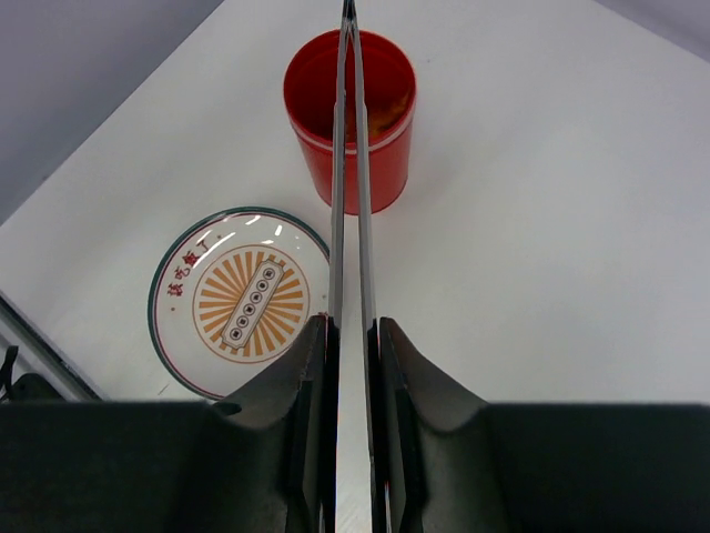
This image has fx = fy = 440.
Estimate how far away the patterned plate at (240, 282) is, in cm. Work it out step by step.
Physical span ≈ 19.5 cm
Opposite edges: (163, 361), (303, 224)
Apparent span = sqrt((303 - 163)^2 + (361 - 224)^2) = 196 px
Distance = focal length * physical span / apparent span = 440 * 19.5 / 196 = 43.8 cm
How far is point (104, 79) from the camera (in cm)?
53.1
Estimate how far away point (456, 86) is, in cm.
49.9
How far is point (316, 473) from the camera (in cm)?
7.1
